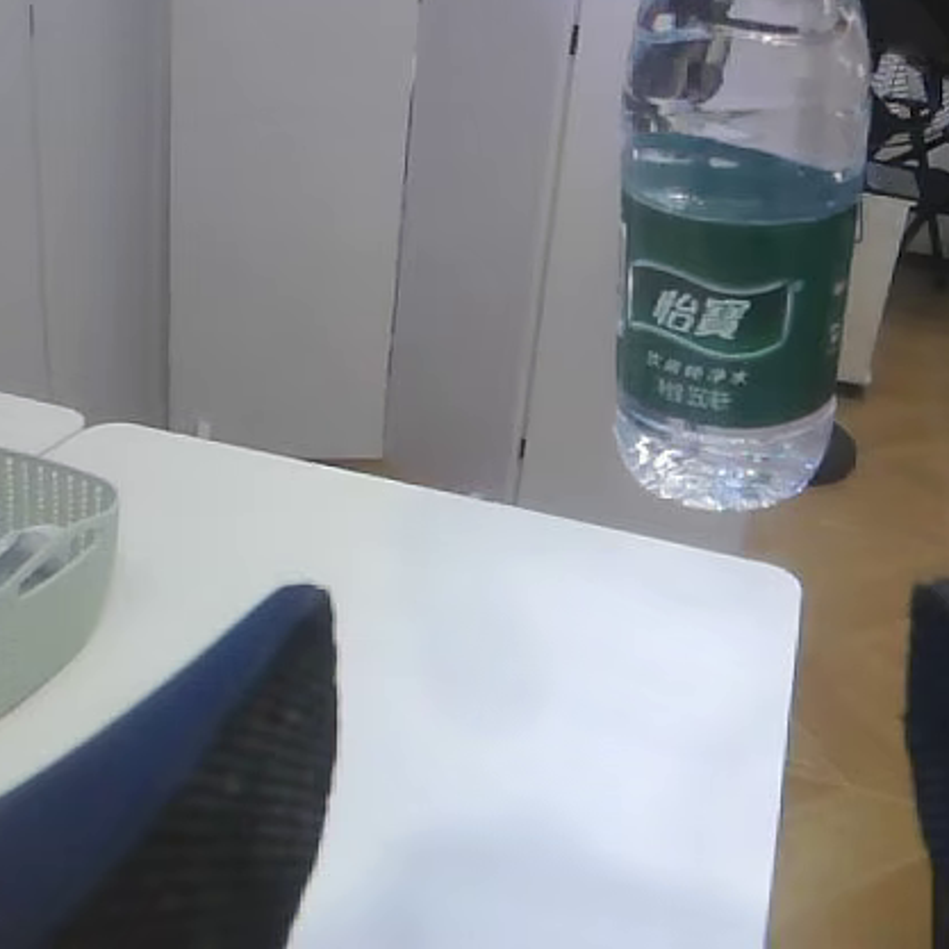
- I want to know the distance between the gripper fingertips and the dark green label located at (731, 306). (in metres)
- roughly 0.158 m
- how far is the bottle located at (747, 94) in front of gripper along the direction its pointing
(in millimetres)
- It's 154 mm.
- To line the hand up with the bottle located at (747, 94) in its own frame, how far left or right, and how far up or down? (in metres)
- It's 0.029 m right and 0.040 m up.
